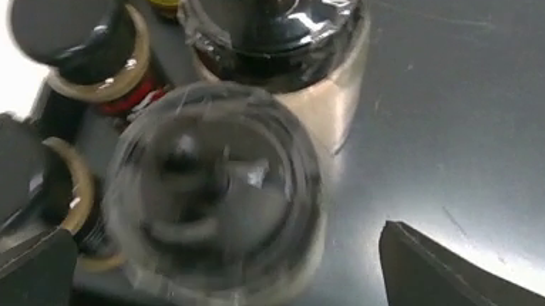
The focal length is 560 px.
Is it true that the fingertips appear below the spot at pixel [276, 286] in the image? no
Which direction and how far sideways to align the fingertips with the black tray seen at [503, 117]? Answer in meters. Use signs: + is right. 0.126
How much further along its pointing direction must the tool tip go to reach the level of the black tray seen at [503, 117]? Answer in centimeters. 10.2
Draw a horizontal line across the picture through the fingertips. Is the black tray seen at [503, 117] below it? no
